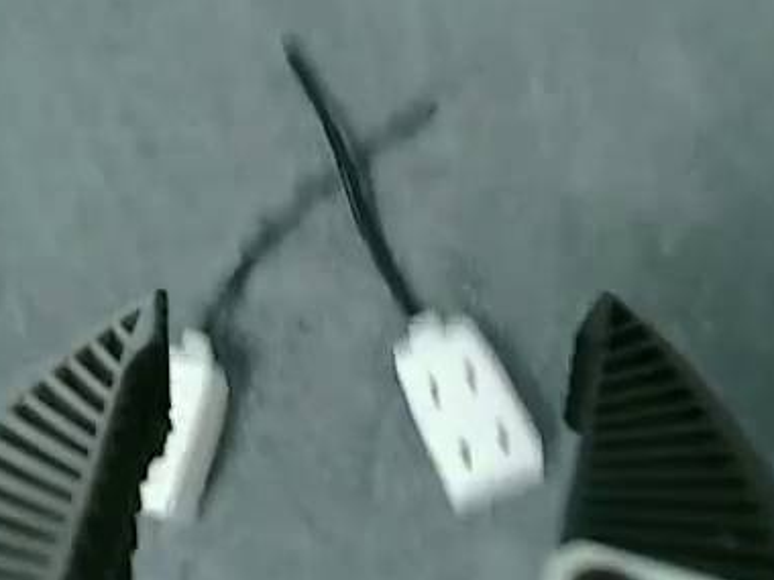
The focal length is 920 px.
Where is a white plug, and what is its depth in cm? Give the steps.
Position in the image: (467, 412)
Endpoints: (418, 425), (511, 384)
Size in the image = √((511 − 418)² + (425 − 384)²) = 102 px
Physical size ≈ 3.0 cm
Distance = focal length × physical size ÷ size in the image = 920 × 3.0 ÷ 102 = 27.1 cm
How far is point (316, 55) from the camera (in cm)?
35.6
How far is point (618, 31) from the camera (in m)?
0.333
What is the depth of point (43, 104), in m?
0.372
